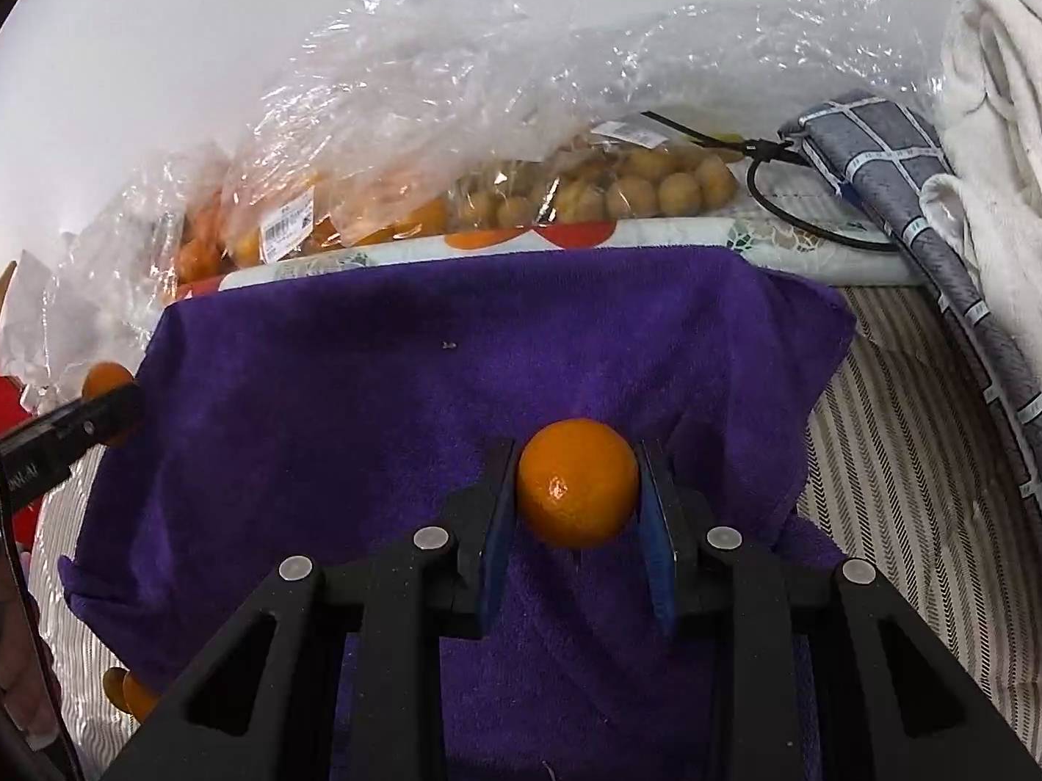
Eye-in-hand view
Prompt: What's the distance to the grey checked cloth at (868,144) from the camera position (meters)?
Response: It's roughly 0.168 m from the lens.

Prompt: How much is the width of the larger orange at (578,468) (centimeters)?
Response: Maybe 2.8 cm.

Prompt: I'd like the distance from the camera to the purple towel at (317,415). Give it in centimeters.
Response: The camera is 18.1 cm from the purple towel at (317,415).

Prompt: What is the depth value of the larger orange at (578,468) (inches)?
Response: Somewhere near 3.9 in.

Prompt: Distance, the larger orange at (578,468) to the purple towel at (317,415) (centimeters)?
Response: ~14.6 cm

